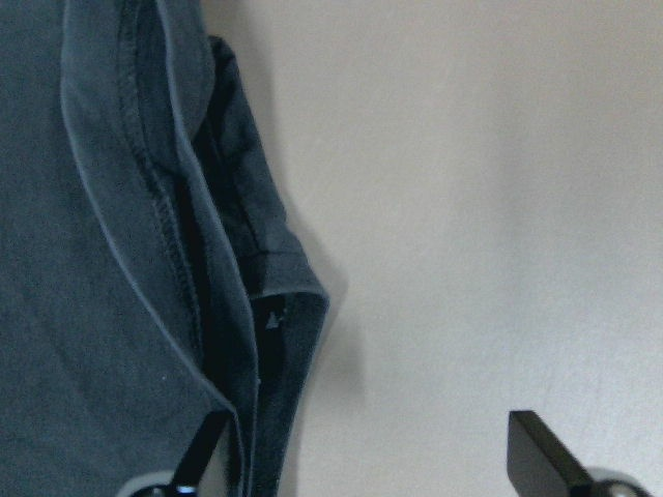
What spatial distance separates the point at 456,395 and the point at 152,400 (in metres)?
0.118

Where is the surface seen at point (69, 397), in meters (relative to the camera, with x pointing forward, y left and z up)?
(0.177, 0.097, -0.056)

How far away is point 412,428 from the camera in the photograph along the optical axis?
0.190 metres

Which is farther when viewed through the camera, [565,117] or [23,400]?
[565,117]

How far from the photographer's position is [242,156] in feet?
0.628

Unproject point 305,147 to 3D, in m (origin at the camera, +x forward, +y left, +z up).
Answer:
(0.208, 0.012, 0.043)

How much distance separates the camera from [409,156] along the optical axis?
21.1 cm

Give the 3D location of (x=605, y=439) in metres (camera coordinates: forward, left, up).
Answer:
(0.196, -0.112, -0.079)

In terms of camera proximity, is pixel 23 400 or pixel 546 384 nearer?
pixel 23 400

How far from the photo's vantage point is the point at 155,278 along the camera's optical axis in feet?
0.568

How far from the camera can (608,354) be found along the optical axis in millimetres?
203

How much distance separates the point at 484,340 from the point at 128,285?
14.4 cm

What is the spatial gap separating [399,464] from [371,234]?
0.092 meters

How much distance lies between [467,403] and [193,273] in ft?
0.394

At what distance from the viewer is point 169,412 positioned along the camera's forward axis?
179mm

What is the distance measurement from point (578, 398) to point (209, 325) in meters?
0.153

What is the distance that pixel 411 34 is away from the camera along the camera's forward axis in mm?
224

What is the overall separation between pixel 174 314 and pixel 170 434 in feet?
0.150

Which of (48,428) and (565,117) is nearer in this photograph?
(48,428)

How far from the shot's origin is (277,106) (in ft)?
0.690

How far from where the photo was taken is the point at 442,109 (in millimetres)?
218
